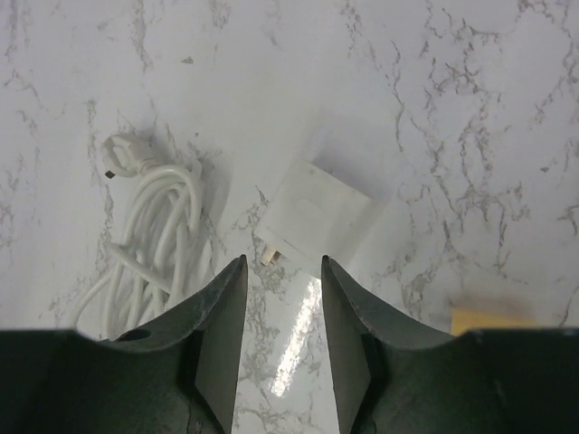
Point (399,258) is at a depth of 21.7 cm.
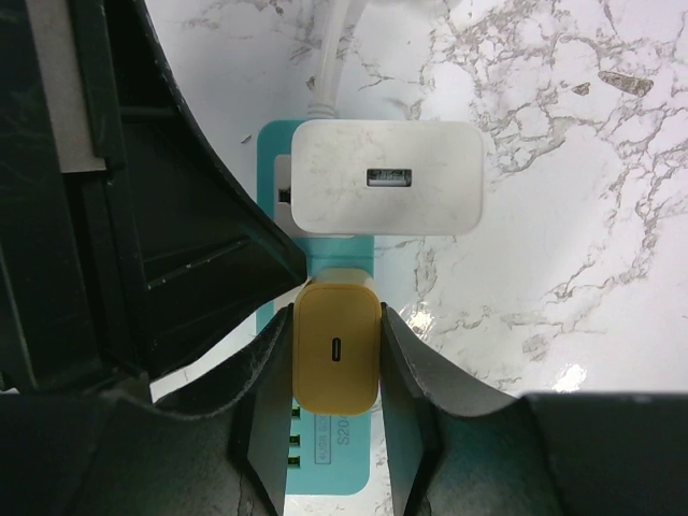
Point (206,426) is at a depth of 5.2 cm.
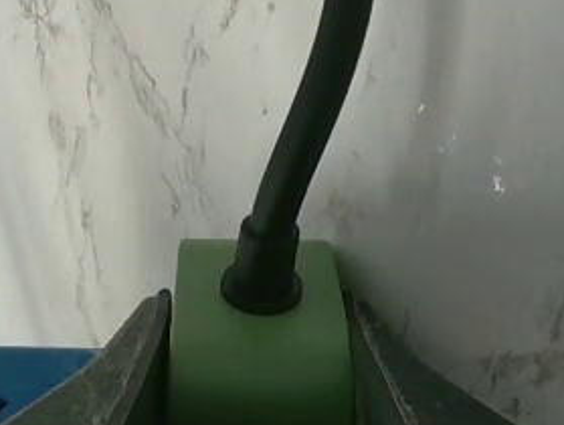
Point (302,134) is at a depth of 11.9 cm.
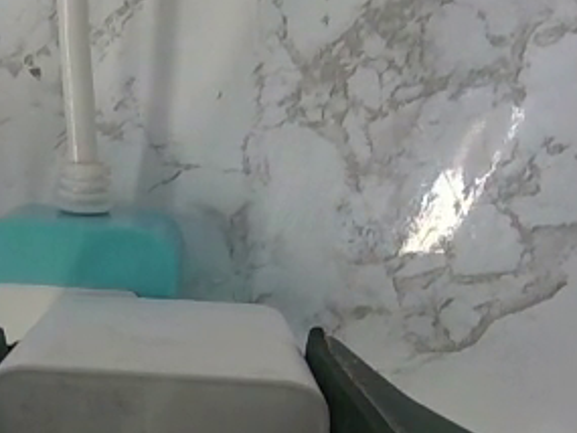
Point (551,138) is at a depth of 16.2 cm.
